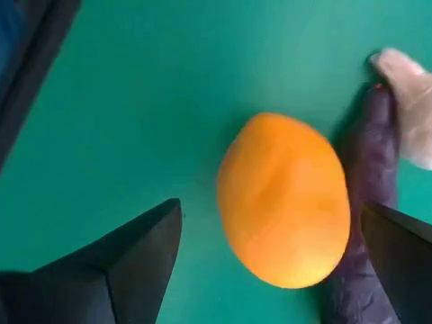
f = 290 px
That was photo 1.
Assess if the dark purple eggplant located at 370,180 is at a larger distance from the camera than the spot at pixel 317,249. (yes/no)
Yes

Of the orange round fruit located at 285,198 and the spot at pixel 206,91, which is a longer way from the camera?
The spot at pixel 206,91

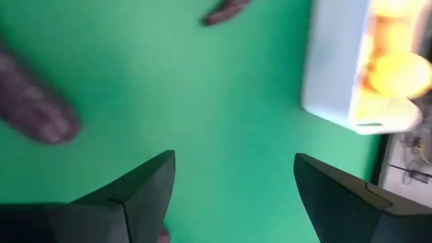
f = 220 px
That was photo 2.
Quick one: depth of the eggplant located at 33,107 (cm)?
Around 15.8 cm

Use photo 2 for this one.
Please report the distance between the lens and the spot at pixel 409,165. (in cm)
Around 38.9 cm

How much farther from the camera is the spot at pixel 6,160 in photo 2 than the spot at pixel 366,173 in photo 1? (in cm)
5.2 cm

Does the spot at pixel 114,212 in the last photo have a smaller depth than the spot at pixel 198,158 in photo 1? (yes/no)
Yes

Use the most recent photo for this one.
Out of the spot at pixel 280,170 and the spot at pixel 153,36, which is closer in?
The spot at pixel 153,36

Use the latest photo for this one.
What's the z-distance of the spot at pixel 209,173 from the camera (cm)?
Around 27.3 cm

